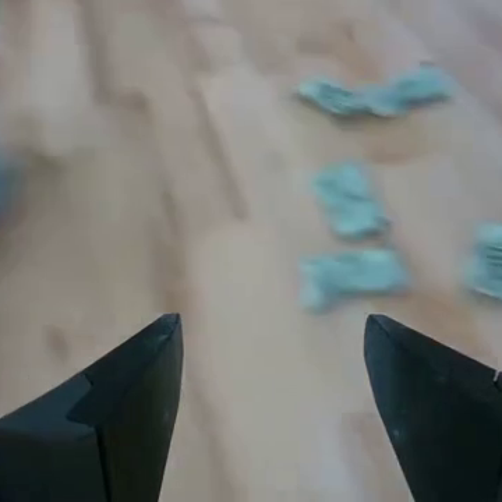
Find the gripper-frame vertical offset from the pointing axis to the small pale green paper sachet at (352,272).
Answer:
0.037m down
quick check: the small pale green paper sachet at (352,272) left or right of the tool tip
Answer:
right
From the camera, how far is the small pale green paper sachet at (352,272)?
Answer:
about 0.246m
